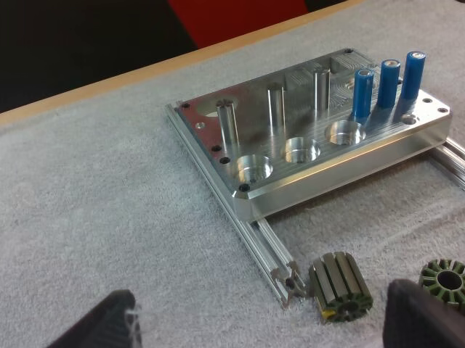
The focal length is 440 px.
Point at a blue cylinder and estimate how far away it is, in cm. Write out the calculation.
Pixel: (415, 58)
Opposite edges: (409, 98), (416, 51)
Size in pixels = sqrt((416 - 409)**2 + (98 - 51)**2) = 48 px
True size ~ 5.1 cm
Distance = focal length * true size / size in pixels = 440 * 5.1 / 48 = 46.8 cm
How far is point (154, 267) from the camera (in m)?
0.41
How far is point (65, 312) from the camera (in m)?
0.39
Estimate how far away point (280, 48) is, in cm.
72.0
